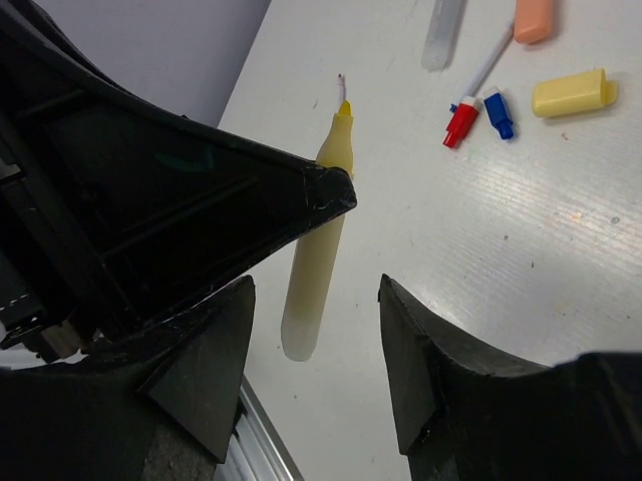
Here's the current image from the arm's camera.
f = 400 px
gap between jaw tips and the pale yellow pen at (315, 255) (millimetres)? 13 mm
